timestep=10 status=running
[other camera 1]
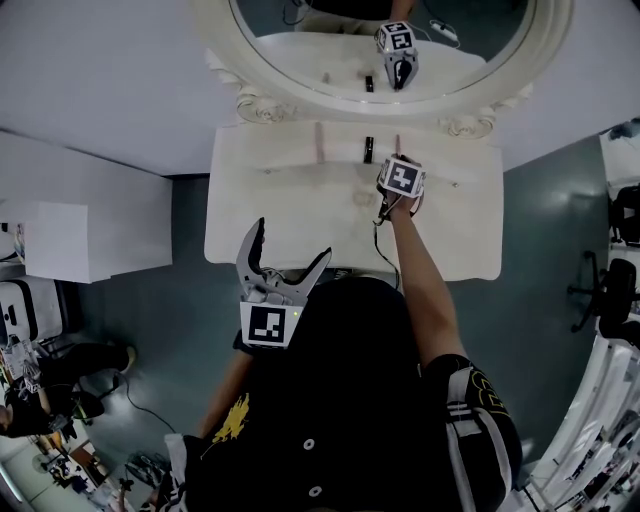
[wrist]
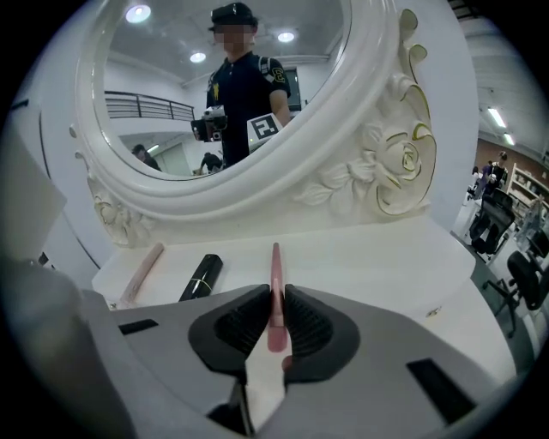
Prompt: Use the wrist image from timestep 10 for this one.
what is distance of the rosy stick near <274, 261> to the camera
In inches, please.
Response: I'd say 5.3 inches.

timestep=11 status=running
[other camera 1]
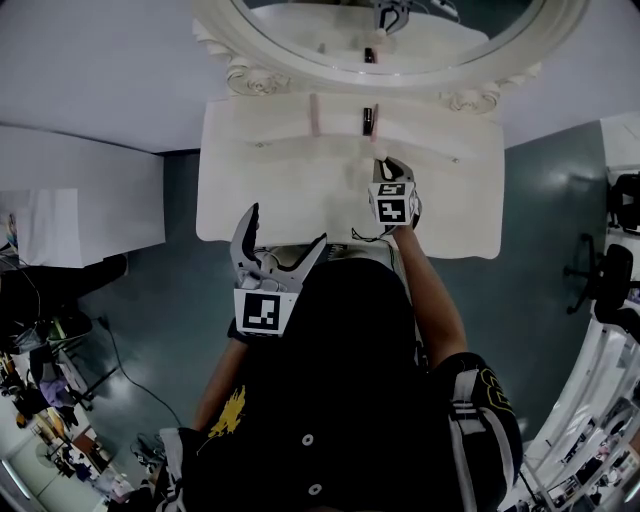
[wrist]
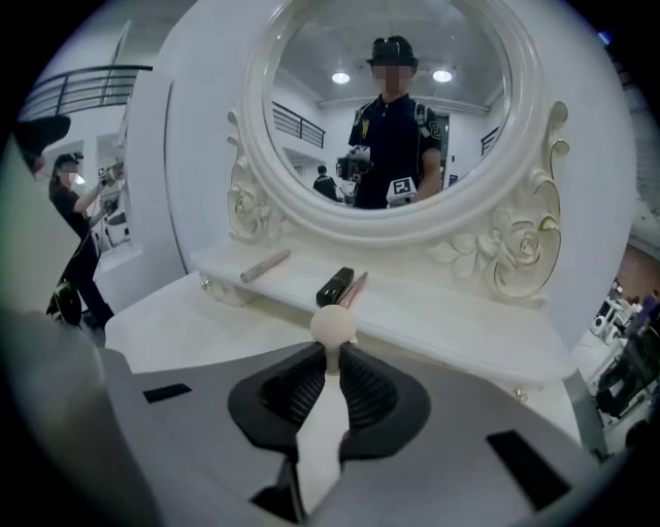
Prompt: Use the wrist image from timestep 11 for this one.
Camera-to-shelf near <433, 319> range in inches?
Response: Approximately 6.3 inches.

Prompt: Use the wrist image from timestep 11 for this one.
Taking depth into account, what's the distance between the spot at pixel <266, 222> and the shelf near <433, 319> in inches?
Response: Just about 13.5 inches.

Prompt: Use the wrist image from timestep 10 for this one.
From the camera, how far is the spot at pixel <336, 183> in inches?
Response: 5.5 inches.

